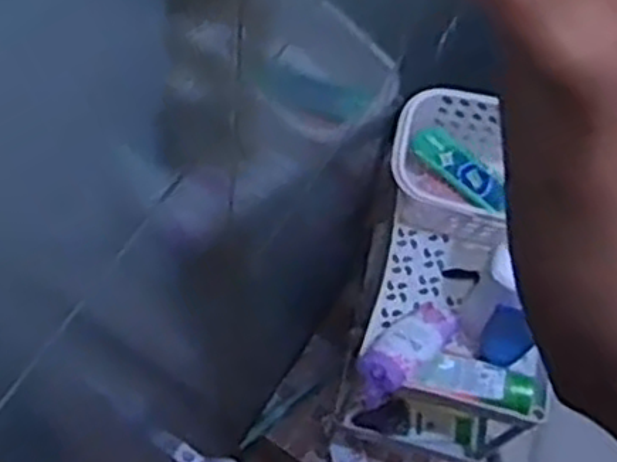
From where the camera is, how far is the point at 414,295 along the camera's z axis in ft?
3.586

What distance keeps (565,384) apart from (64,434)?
1183 mm

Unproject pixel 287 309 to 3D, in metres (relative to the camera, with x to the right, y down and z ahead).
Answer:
(-0.040, 0.132, 1.517)

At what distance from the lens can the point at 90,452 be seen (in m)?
1.511

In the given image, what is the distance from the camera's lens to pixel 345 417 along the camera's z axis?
1295 millimetres

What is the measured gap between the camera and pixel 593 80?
0.882 ft

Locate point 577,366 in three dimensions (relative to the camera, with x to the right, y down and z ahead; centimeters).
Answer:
(12.6, 6.4, 45.4)

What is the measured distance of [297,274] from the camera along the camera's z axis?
1508 millimetres

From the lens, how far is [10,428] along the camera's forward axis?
1.418 meters

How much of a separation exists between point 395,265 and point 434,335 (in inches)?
4.25

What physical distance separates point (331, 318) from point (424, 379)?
0.561 m

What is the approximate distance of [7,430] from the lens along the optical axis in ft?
4.638

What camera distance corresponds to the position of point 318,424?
157.1 centimetres

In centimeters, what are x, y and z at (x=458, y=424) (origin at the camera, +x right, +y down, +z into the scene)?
(20.2, 26.8, 129.8)

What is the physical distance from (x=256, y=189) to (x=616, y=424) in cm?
67.0

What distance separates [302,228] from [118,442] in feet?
1.731

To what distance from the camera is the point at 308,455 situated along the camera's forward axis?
61.83 inches

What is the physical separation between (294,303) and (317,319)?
5.5 cm
